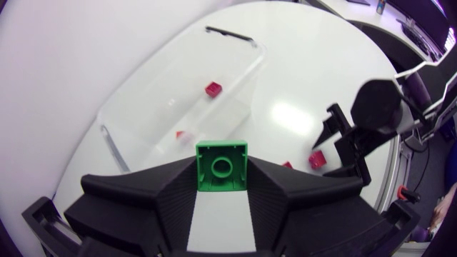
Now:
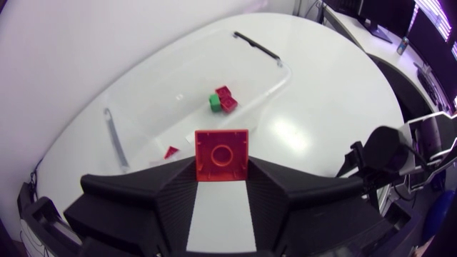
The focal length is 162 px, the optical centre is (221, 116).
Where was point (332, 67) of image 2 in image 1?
[315, 40]
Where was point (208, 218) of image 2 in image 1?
[221, 212]
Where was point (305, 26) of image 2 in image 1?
[281, 8]
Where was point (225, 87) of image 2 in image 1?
[213, 83]
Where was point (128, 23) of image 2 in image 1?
[109, 44]
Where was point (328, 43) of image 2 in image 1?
[306, 18]
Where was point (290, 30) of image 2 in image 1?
[266, 14]
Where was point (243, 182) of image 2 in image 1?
hidden
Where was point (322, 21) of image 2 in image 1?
[297, 1]
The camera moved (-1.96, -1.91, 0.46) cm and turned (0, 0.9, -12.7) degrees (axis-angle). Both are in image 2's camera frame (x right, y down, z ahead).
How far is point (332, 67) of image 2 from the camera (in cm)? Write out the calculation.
In image 1: (315, 40)
Lens distortion: too large to triangulate
Depth ~ 47.4 cm
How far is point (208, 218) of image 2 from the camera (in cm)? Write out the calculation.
In image 1: (221, 212)
Lens distortion: too large to triangulate
Depth ~ 28.2 cm
